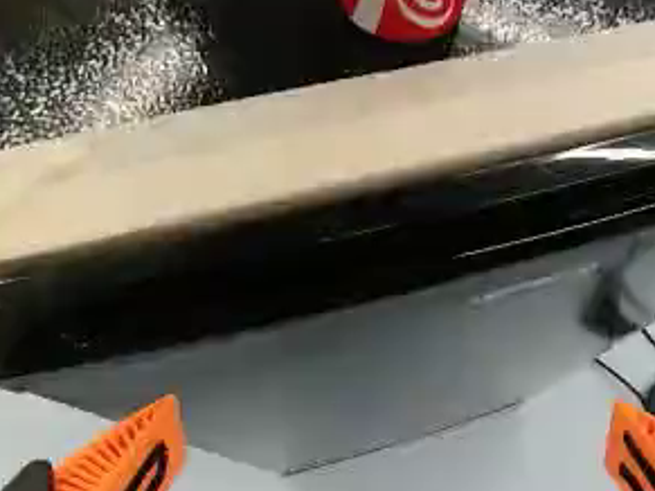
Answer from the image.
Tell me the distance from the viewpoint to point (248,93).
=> That's 25.2 centimeters.
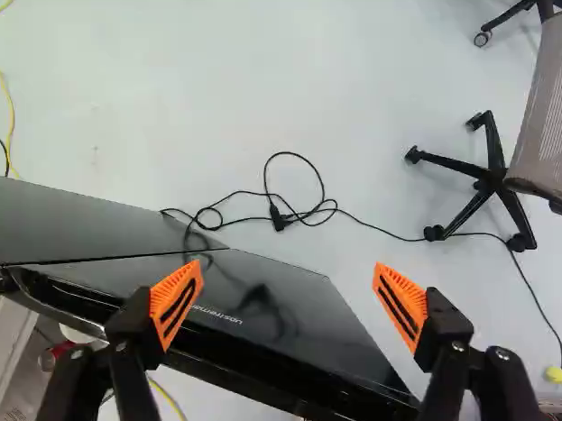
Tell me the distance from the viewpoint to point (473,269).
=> That's 93.0 centimeters.
